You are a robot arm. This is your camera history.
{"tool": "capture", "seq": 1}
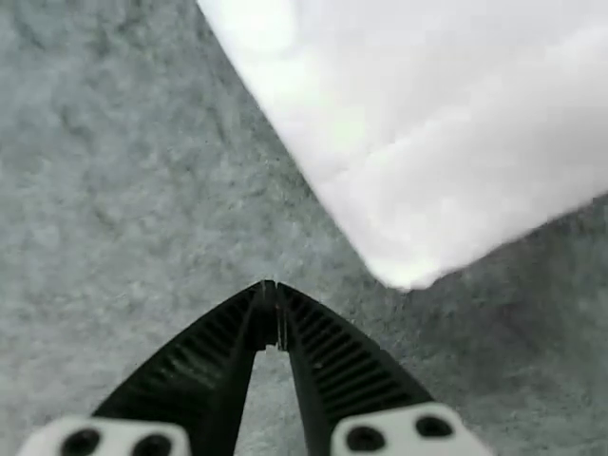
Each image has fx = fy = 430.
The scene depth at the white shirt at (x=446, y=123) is 144 millimetres.
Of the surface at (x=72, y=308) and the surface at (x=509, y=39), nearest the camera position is the surface at (x=509, y=39).
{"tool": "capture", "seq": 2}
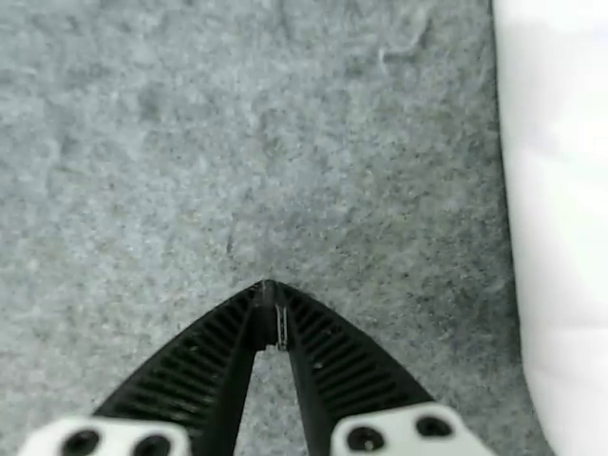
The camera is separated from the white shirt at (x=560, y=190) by 110 millimetres.
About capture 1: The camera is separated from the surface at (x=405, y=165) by 147 millimetres.
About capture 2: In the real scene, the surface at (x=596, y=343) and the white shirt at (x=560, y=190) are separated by 42 millimetres, point to point.
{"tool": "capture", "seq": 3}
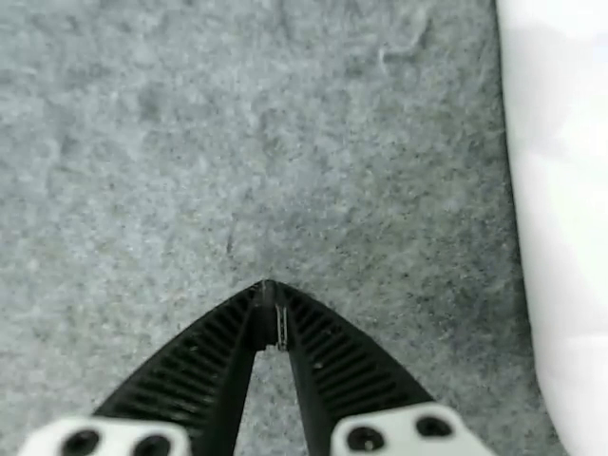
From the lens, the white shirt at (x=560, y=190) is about 110 millimetres away.
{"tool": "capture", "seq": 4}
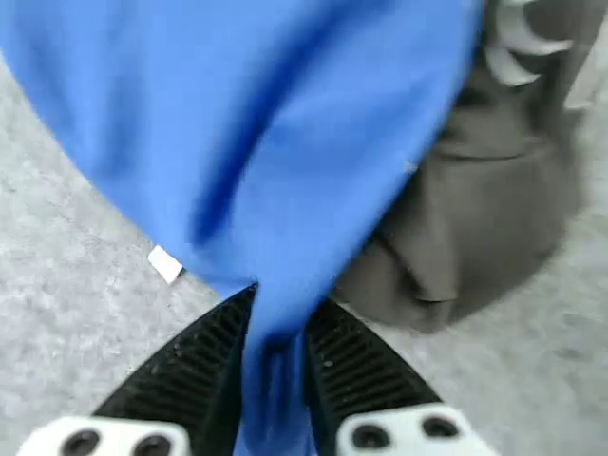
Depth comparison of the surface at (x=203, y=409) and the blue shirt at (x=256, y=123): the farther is the blue shirt at (x=256, y=123).
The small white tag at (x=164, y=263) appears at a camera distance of 163 millimetres.
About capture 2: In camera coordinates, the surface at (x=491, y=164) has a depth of 115 millimetres.
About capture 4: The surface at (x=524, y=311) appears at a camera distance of 163 millimetres.
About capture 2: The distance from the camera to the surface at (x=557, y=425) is 122 millimetres.
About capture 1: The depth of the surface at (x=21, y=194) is 159 millimetres.
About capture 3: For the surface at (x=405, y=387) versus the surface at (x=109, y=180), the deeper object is the surface at (x=109, y=180).
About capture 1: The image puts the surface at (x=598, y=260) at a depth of 166 millimetres.
